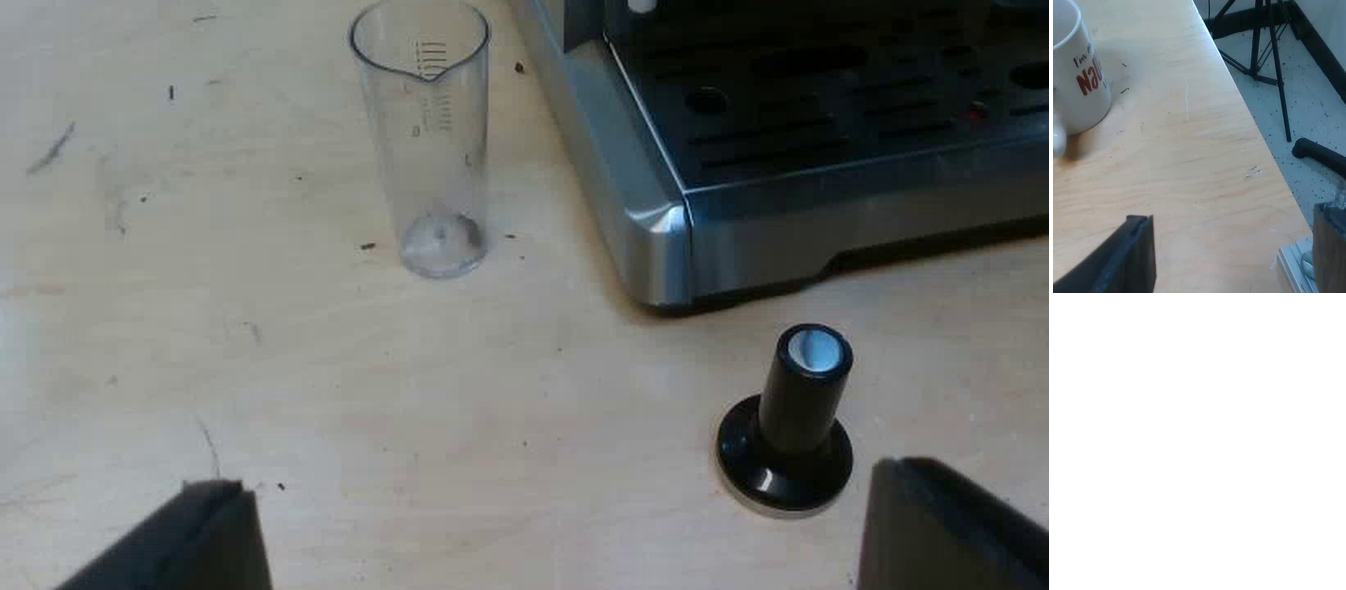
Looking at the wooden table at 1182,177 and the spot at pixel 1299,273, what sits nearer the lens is the spot at pixel 1299,273.
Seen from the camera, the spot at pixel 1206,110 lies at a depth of 36.6 centimeters.
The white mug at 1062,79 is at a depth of 30.4 centimeters.
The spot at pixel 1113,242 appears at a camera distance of 9.7 centimeters.
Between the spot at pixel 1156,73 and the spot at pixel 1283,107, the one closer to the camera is the spot at pixel 1156,73.
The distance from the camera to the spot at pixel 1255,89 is 123.9 centimeters.
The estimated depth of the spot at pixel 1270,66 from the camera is 129.8 centimeters.
